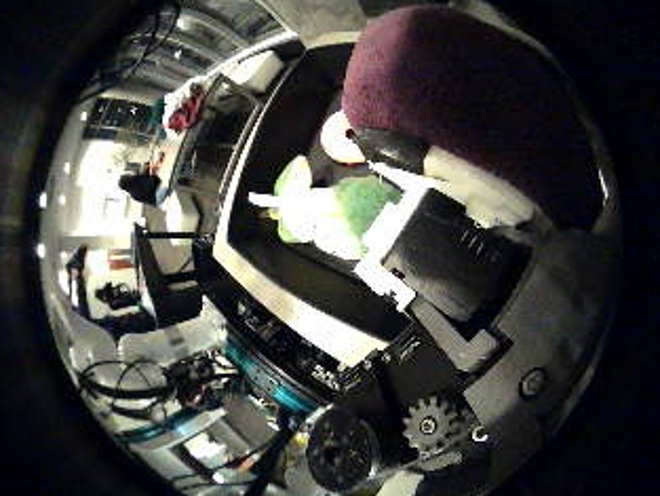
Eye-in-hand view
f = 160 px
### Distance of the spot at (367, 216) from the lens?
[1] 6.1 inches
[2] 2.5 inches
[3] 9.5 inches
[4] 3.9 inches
1

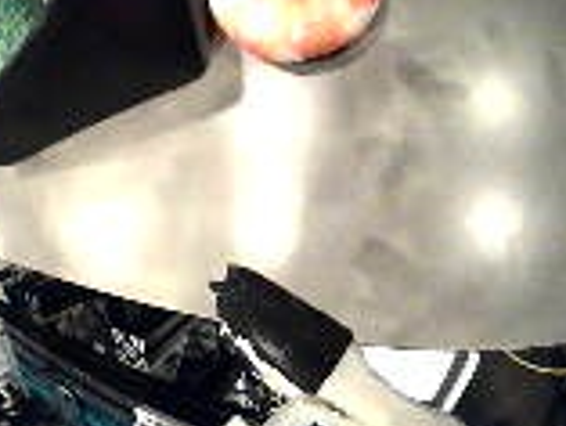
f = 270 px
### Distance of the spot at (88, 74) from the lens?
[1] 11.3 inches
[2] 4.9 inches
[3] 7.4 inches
2

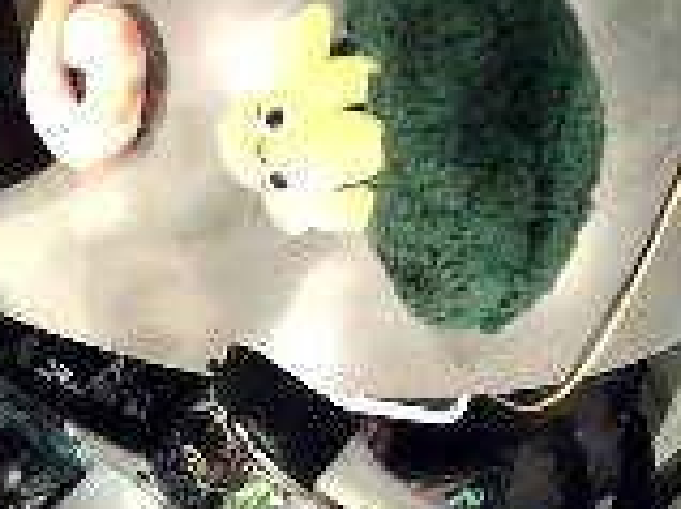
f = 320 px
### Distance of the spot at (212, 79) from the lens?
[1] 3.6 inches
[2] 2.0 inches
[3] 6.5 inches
3

